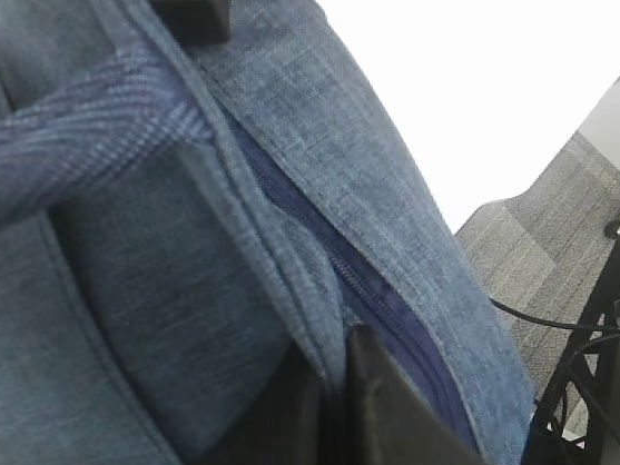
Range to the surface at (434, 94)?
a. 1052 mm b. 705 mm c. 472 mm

c. 472 mm

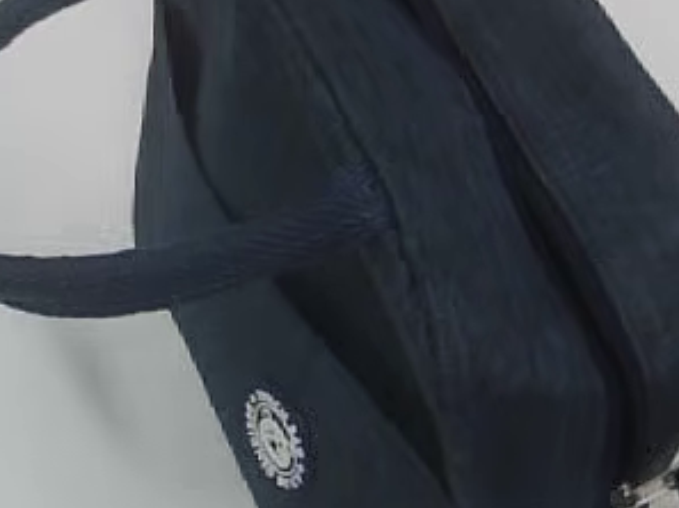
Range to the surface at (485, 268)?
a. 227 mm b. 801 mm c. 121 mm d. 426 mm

a. 227 mm

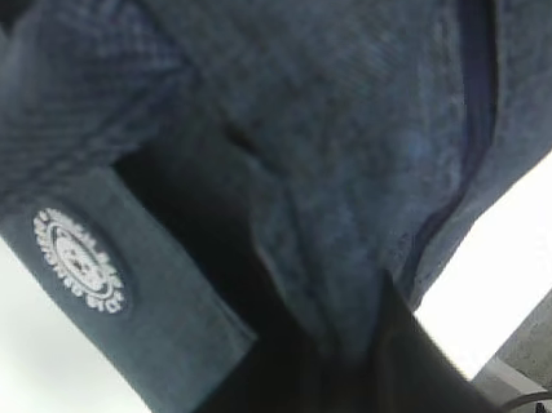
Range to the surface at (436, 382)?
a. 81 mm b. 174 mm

a. 81 mm

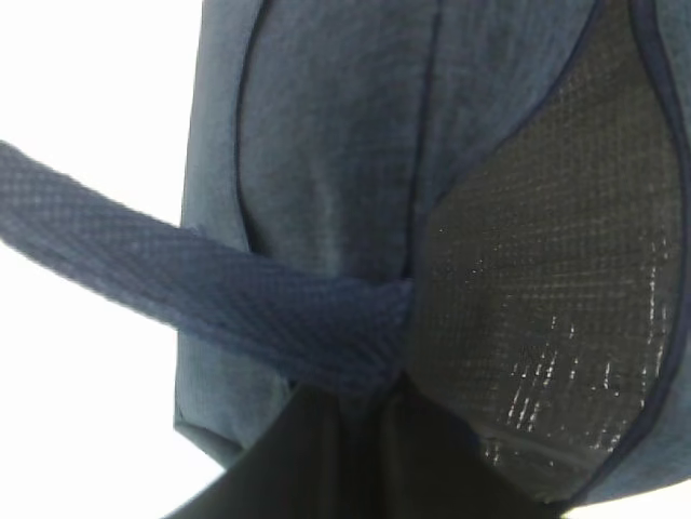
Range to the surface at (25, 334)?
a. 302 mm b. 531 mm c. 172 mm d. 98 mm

a. 302 mm

